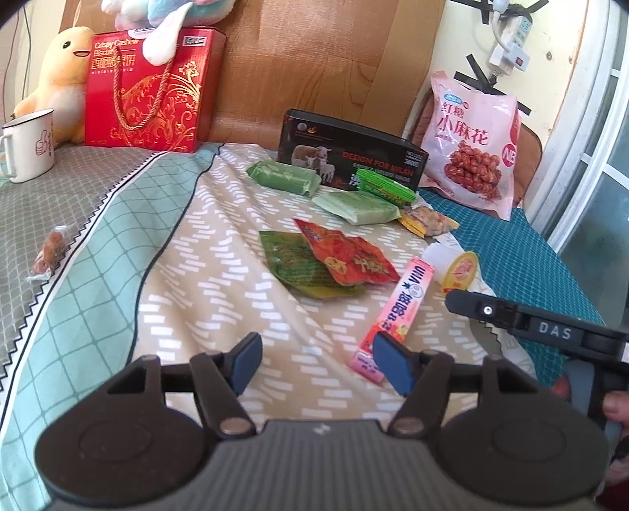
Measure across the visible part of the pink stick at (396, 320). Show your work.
True size ≈ 2.1 cm
Edge pixels: (381, 312), (410, 327)
Size in pixels = √((410 - 381)² + (327 - 312)²) = 33 px
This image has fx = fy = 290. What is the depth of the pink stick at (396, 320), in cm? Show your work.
Depth = focal length × true size / size in pixels = 290 × 2.1 / 33 = 18.5 cm
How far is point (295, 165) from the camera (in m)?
0.364
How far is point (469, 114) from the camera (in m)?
0.423
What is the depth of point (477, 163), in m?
0.428
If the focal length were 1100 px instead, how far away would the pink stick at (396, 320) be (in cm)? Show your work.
Depth = focal length × true size / size in pixels = 1100 × 2.1 / 33 = 70.0 cm
